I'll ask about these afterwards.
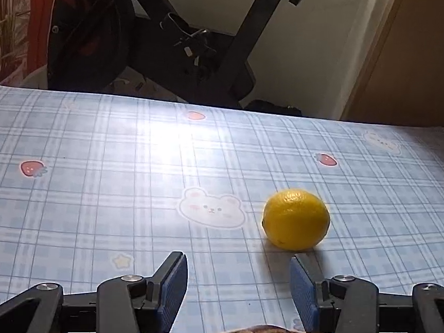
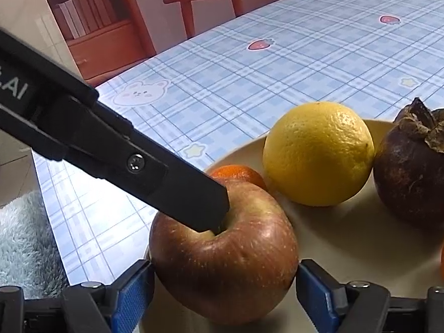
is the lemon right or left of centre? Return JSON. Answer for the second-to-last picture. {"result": "right"}
